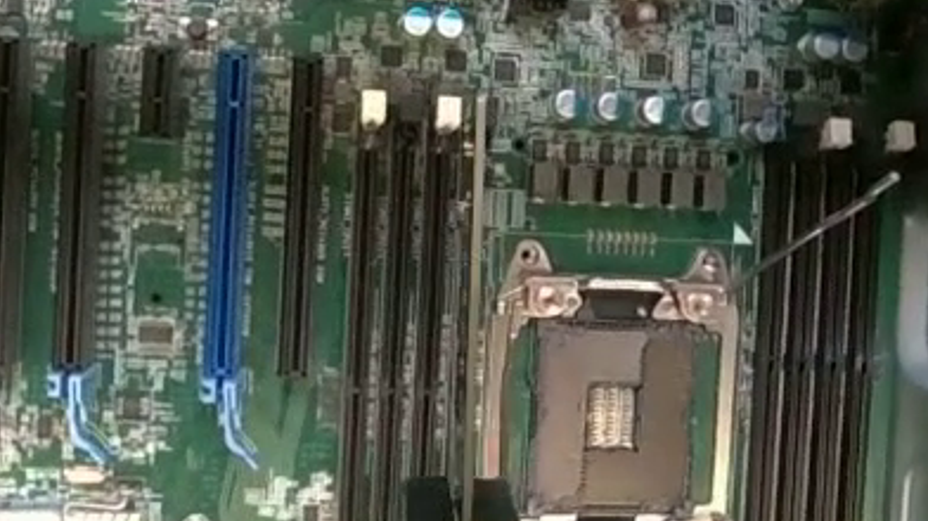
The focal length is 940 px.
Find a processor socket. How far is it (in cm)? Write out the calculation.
Position in the image: (616, 401)
Endpoints: (601, 516), (614, 275)
Span in the image = √((614 - 601)² + (516 - 275)²) = 241 px
Real span ≈ 7.2 cm
Depth = focal length × real span / span in the image = 940 × 7.2 / 241 = 28.1 cm
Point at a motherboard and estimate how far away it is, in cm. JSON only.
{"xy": [174, 354], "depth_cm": 26.6}
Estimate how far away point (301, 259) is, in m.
0.26
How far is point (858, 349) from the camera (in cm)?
28.7
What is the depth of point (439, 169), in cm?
26.7
